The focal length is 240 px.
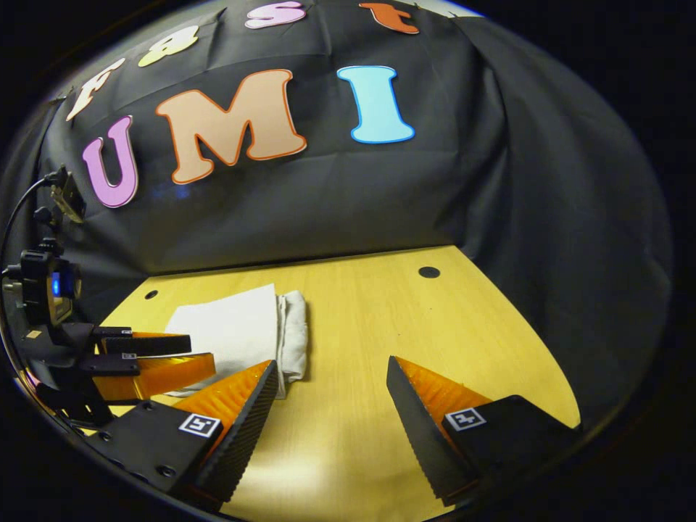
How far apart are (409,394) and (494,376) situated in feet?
1.02

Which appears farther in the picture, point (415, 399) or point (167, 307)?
point (167, 307)

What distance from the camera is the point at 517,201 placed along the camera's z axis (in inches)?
22.20

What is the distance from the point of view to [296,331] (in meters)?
0.40

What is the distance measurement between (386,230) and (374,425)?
0.55 m

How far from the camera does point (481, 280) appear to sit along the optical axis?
549mm

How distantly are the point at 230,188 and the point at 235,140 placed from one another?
6.08 inches

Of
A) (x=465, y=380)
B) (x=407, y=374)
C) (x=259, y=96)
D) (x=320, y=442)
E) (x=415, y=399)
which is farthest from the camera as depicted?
(x=259, y=96)

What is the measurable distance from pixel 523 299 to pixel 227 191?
0.99 meters

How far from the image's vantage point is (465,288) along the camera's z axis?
20.85 inches

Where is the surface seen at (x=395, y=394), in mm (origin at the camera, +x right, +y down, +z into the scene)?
(34, 99, 129)

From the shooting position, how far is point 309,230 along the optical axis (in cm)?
63.4

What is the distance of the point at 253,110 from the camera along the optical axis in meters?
0.43

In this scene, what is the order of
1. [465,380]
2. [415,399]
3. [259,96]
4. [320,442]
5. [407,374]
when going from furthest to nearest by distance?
[259,96] > [465,380] > [320,442] > [407,374] > [415,399]

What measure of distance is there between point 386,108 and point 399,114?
0.04 meters

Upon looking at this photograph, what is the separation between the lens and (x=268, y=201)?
1.898ft

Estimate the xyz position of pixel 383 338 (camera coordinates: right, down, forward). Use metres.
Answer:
(0.069, 0.165, 0.416)

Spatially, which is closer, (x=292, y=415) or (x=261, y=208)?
(x=292, y=415)

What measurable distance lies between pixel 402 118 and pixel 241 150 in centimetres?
41.7

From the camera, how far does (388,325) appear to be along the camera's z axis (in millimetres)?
444

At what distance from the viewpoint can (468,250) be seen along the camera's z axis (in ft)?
2.37

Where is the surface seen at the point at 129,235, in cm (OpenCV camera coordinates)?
(-75.1, -10.8, 53.3)

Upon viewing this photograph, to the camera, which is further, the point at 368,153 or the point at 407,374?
the point at 368,153
